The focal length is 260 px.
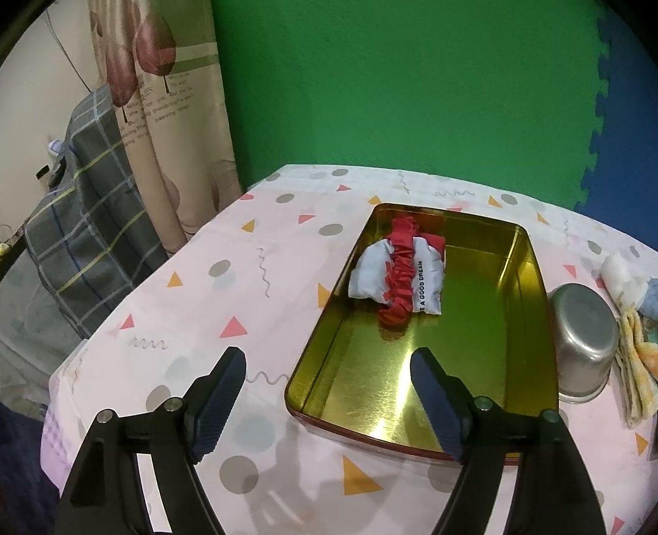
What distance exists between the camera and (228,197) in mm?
587

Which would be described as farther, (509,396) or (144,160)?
(144,160)

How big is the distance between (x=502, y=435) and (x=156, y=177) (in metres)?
0.548

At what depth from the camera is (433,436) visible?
147mm

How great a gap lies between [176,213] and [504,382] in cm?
56.0

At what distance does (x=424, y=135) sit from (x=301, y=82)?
26.7 cm

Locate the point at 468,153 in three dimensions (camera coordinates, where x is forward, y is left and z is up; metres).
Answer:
(0.381, -0.243, 0.203)

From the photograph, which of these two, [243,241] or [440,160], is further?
[440,160]

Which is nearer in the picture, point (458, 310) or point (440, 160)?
point (458, 310)

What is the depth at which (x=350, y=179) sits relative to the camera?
1.492 feet

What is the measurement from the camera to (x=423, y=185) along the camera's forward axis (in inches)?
16.08

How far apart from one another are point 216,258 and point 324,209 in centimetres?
17.2

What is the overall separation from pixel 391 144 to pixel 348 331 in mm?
376

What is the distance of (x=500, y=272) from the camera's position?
24.6cm

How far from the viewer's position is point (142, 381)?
202mm

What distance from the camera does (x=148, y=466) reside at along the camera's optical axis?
13.7 centimetres

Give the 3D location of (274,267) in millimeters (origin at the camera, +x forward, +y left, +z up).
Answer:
(302, 64, 0)

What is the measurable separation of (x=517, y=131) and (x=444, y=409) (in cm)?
45.6

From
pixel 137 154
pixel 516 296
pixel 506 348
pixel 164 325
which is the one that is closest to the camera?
pixel 506 348

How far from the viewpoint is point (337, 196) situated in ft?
1.348

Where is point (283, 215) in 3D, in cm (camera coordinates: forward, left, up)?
(39.0, 6.8, 8.0)

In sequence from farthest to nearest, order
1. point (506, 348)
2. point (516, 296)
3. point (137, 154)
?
1. point (137, 154)
2. point (516, 296)
3. point (506, 348)

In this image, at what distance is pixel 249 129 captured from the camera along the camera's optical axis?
0.566 meters
